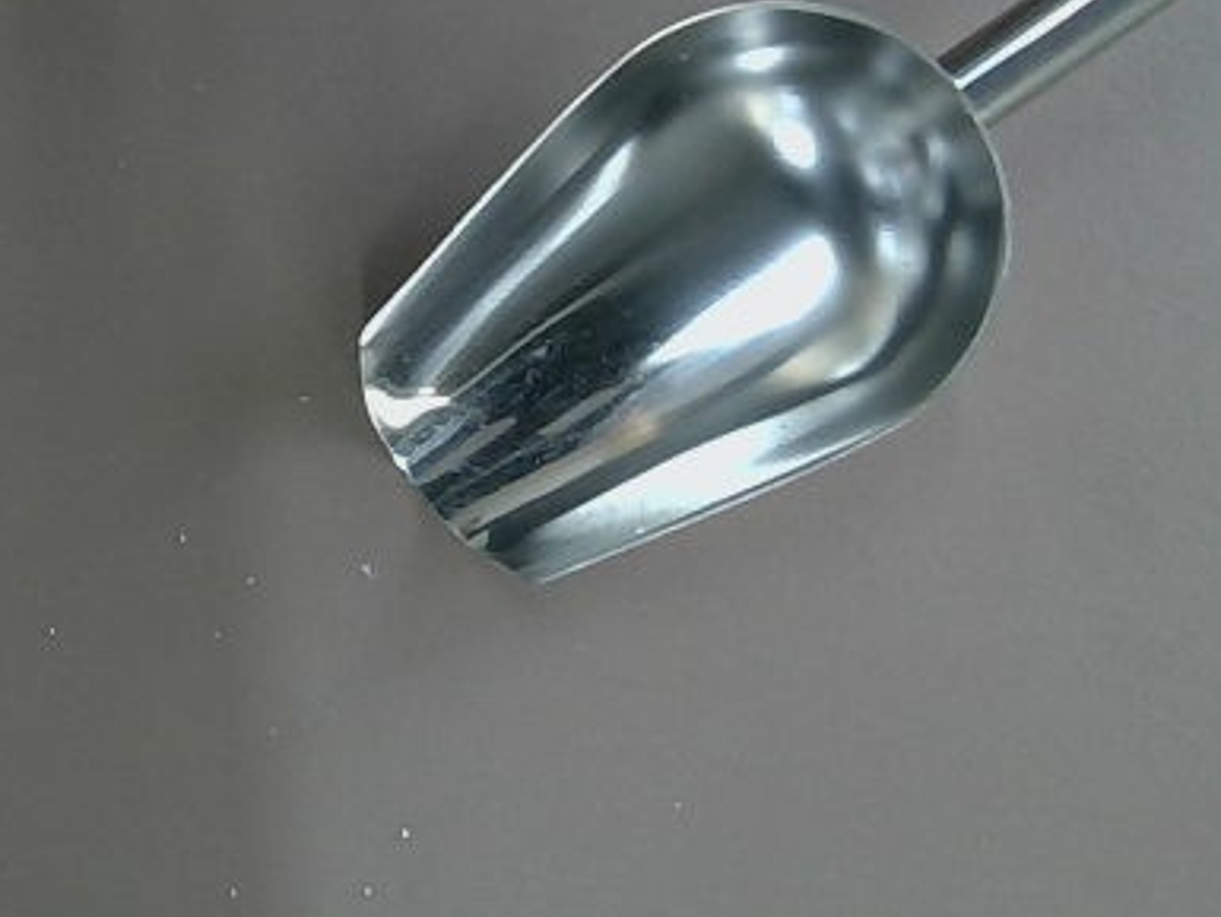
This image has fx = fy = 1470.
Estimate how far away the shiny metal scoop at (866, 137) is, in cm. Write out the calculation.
Physical size ~ 7.7 cm
Endpoints: (737, 8), (1000, 270)
Apparent size = sqrt((1000 - 737)**2 + (270 - 8)**2) = 371 px
Distance from the camera = focal length * physical size / apparent size = 1470 * 7.7 / 371 = 30.5 cm
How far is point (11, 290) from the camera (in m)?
0.343
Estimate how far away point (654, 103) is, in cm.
31.4
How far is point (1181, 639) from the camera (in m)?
0.347
